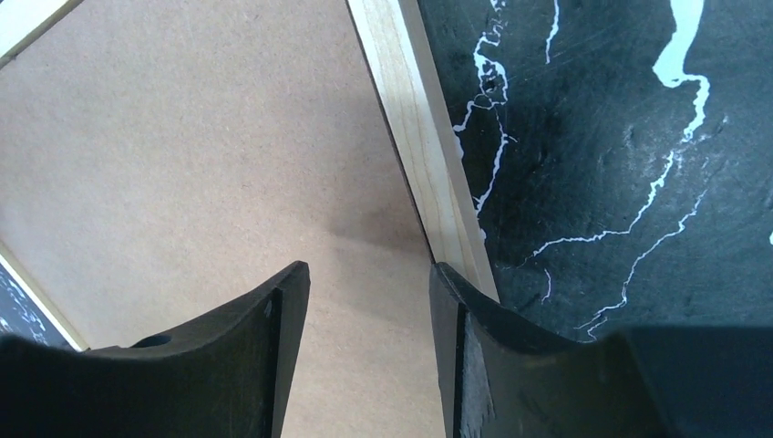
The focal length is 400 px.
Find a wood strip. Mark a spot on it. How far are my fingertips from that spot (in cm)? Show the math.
Where the fingertips would meet: pixel (366, 270), depth ≈ 14.9 cm
Wood strip: pixel (447, 230), depth ≈ 14.6 cm
Ahead = object depth - fingertip depth = 14.6 - 14.9 = -0.3 cm
Right of the fingertips ≈ 3.0 cm
Down from the fingertips ≈ -1.5 cm
Straight-line distance = √(ahead² + right² + down²) = √((-0.3)² + 3.0² + (-1.5)²) = 3.4 cm
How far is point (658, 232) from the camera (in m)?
0.127
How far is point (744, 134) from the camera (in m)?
0.105
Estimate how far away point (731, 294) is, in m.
0.127
